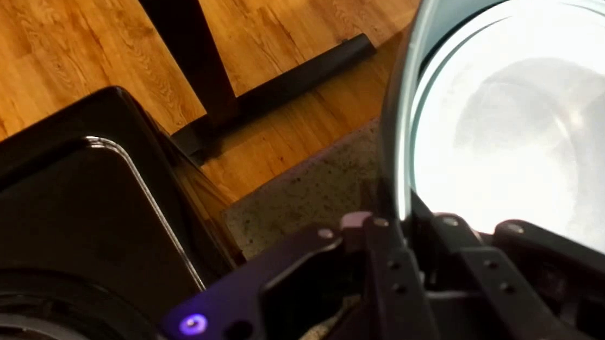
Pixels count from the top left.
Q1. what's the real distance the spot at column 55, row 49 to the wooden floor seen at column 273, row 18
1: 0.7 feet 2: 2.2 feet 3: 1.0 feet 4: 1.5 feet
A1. 2

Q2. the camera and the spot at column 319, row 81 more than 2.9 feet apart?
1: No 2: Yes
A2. 2

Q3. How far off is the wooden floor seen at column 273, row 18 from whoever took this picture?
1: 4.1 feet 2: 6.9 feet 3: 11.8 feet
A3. 1

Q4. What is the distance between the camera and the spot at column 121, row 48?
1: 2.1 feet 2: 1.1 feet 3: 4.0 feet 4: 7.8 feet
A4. 3

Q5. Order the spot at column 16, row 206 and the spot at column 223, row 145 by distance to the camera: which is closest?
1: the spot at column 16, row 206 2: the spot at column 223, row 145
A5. 1

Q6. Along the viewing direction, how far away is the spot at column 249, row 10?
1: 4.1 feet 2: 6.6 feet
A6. 1

